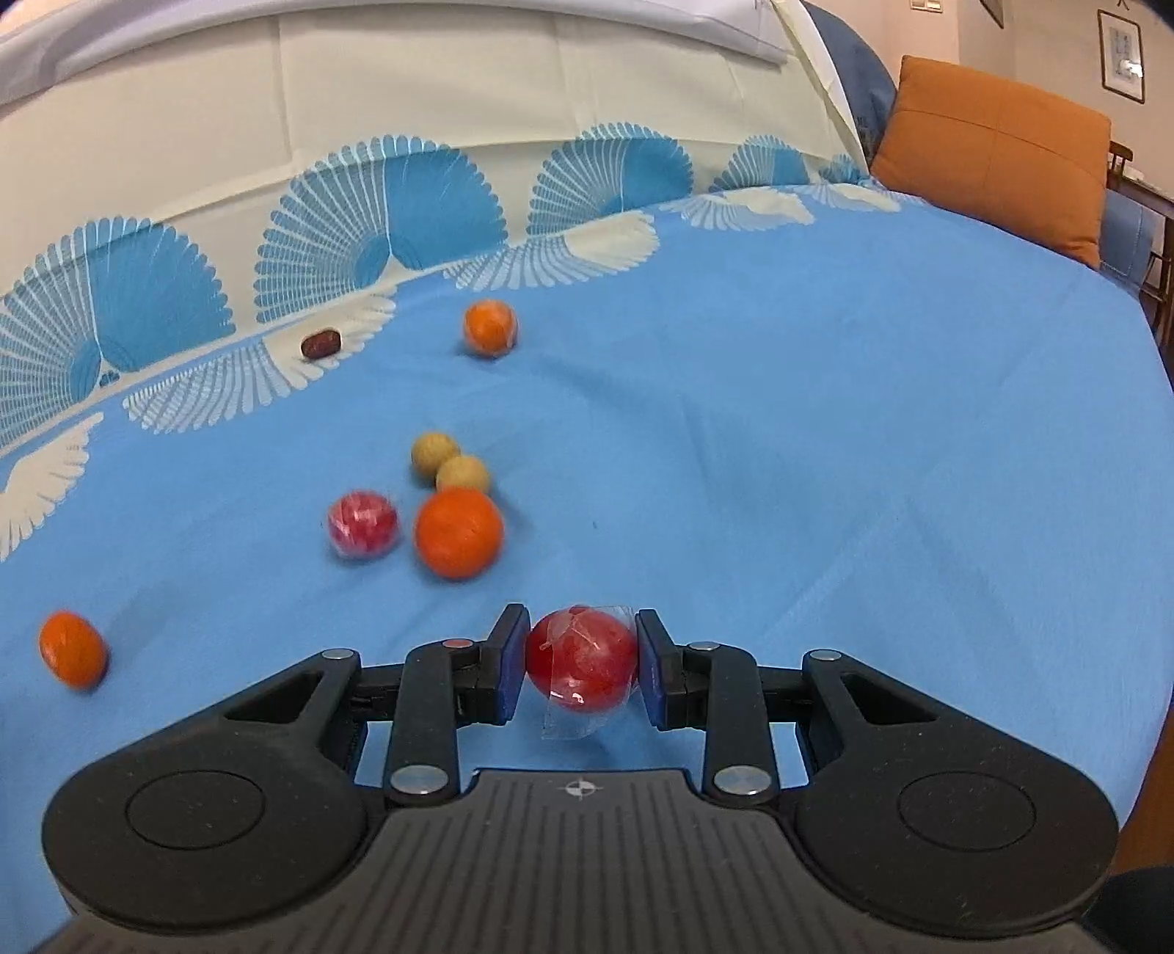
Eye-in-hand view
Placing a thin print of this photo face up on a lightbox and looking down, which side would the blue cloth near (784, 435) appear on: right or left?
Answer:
right
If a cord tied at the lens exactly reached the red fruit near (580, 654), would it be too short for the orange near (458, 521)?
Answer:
yes
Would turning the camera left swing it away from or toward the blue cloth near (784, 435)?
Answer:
away from
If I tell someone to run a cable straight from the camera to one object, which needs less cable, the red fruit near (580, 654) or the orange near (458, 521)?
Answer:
the red fruit
